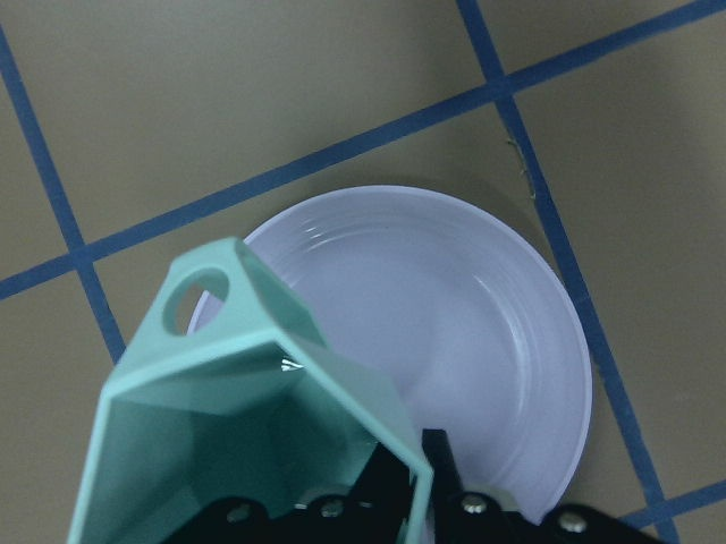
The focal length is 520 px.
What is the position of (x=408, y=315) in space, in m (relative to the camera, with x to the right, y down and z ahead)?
(0.022, 0.023, 0.276)

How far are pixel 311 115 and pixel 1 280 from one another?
0.193 meters

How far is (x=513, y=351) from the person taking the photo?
0.894ft

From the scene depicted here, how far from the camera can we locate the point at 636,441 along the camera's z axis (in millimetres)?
276

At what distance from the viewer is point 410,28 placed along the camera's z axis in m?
0.269

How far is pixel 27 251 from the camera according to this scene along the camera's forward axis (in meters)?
0.286

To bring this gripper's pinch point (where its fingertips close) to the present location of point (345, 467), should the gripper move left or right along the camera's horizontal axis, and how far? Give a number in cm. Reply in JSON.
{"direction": "left", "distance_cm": 2.2}

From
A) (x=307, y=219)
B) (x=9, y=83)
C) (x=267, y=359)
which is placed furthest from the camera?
(x=9, y=83)

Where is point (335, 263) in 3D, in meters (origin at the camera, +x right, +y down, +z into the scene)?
(-0.017, -0.004, 0.274)

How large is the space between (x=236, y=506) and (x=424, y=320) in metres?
0.175

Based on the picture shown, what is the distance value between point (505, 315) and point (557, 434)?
0.065 m

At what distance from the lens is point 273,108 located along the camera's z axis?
275 millimetres

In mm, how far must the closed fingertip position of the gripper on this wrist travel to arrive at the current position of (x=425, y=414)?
120

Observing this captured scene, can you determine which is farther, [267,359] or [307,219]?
[307,219]

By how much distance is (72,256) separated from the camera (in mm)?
285

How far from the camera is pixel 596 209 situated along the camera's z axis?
0.886 ft

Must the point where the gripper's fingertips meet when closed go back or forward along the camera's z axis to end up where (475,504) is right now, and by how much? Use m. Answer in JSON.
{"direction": "back", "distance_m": 0.048}

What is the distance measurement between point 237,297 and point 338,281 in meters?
0.110

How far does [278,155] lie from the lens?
276 millimetres

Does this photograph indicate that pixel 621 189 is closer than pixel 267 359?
No

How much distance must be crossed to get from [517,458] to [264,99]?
9.03 inches

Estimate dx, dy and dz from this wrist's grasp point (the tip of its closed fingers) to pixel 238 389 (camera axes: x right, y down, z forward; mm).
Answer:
(-63, -11, 49)

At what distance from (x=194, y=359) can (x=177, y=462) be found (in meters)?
0.047

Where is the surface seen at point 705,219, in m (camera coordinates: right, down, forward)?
(0.173, -0.026, 0.268)

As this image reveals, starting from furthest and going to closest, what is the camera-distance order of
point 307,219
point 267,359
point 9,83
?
point 9,83 → point 307,219 → point 267,359

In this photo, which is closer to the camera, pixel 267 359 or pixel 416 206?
pixel 267 359

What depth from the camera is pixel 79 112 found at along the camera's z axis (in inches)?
11.01
